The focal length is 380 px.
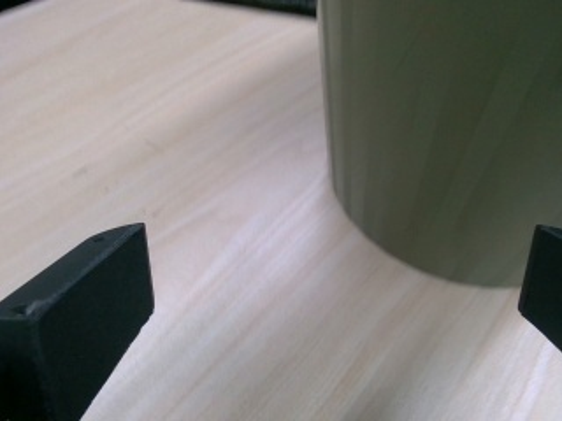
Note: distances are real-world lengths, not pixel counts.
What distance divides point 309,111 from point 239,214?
100mm

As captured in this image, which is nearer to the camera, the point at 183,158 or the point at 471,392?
the point at 471,392

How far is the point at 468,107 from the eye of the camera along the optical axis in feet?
0.36

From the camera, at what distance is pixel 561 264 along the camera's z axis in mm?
74

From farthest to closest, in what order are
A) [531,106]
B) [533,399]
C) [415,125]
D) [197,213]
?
1. [197,213]
2. [533,399]
3. [415,125]
4. [531,106]

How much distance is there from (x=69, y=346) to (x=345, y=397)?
130 millimetres

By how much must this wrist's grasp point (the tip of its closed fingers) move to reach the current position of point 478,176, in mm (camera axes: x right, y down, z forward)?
(52, -19, 14)

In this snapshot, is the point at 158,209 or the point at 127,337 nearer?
the point at 127,337

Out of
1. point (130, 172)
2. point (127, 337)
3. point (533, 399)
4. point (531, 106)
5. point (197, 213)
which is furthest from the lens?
point (130, 172)

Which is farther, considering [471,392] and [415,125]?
[471,392]

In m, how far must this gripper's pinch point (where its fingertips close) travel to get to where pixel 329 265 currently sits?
0.09

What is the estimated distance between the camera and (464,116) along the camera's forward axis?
0.11 m

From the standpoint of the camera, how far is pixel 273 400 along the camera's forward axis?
0.16 metres

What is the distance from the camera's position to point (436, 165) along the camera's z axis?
13.5 cm

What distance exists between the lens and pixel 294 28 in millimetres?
343

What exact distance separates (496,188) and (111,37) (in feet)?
1.16

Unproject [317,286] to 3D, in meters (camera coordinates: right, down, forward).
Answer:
(0.018, 0.039, 0.192)

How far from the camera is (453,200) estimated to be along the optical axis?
142 mm

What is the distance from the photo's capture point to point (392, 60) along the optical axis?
0.12m

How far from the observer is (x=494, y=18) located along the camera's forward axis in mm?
89

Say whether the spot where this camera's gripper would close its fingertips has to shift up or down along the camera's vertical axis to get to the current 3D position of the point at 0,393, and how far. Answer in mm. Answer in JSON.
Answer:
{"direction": "down", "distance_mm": 18}

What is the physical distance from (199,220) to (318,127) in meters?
0.10

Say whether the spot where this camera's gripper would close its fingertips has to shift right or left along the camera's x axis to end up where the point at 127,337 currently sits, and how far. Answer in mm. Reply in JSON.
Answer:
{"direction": "left", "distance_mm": 47}

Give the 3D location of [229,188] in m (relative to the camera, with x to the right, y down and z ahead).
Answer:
(-0.031, -0.013, 0.233)

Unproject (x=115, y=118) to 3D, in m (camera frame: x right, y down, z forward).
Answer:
(-0.119, -0.067, 0.281)

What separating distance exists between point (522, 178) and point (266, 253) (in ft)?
0.41

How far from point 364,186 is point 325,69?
55 mm
